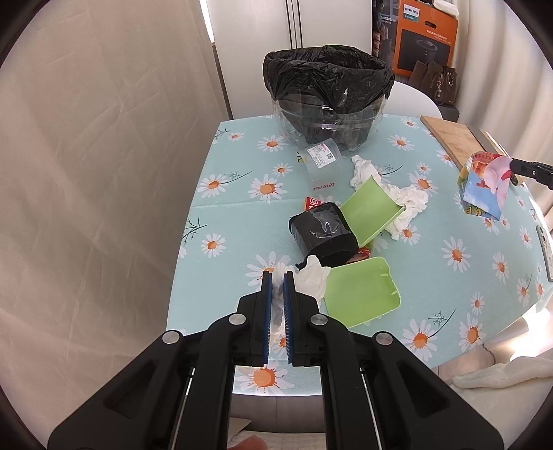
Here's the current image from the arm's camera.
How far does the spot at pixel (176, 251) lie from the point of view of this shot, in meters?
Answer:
0.660
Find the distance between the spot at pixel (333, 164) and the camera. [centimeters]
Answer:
29.8
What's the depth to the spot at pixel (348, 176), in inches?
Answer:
14.4
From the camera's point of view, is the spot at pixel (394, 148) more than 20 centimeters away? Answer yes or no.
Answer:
yes
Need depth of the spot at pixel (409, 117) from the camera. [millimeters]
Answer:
485
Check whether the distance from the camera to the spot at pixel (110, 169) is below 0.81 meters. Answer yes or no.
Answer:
yes
